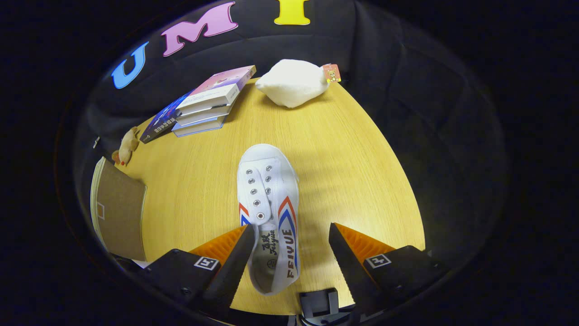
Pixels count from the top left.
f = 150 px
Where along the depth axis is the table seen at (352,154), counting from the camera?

Approximately 25.8 cm.

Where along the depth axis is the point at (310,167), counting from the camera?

Approximately 25.1 cm.

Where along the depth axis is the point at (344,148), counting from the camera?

Approximately 26.7 cm.

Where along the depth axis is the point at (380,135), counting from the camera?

Approximately 27.8 cm.

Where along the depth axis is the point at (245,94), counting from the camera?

Approximately 41.4 cm.

